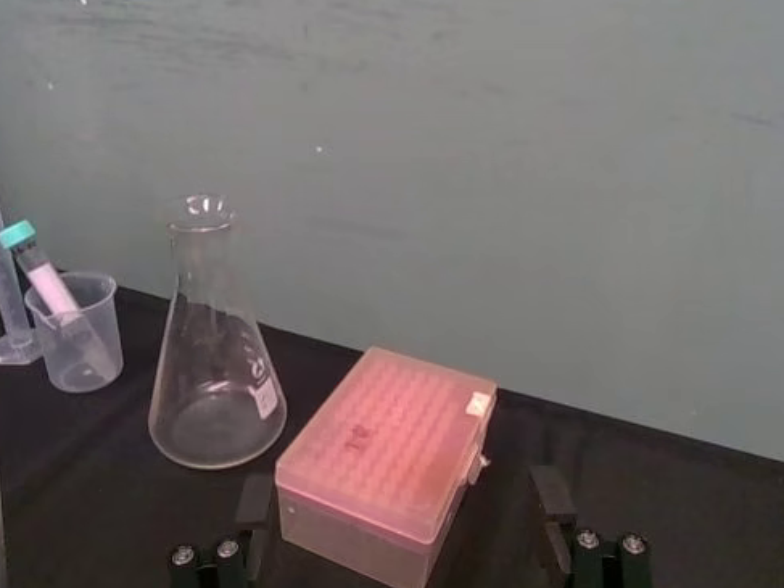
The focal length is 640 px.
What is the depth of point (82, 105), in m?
0.836
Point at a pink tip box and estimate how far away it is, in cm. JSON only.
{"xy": [382, 463], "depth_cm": 31.8}
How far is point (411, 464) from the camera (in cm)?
31.8
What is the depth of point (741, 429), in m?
0.676
